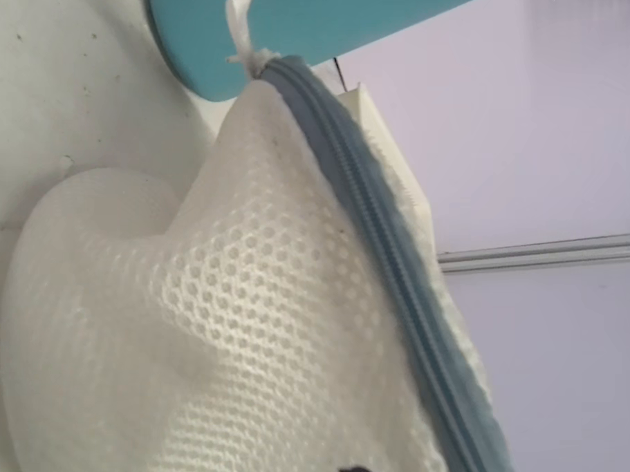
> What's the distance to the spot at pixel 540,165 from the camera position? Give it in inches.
Roughly 31.8 in from the viewpoint.
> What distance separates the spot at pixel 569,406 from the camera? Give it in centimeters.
That's 84.7 cm.
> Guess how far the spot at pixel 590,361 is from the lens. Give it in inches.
About 34.2 in.
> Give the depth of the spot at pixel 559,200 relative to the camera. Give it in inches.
The depth is 34.5 in.
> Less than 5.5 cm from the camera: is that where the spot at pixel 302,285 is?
No.
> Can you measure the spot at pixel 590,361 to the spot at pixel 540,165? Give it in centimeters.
About 29.4 cm apart.
